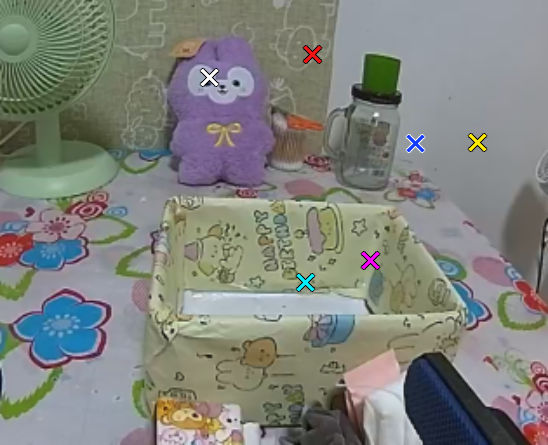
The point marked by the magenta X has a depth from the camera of 0.423 m.
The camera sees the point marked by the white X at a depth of 0.636 m.
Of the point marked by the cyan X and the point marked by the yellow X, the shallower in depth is the point marked by the cyan X.
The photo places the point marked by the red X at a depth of 0.728 m.
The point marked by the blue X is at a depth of 0.831 m.
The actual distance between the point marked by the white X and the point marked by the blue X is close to 0.395 m.
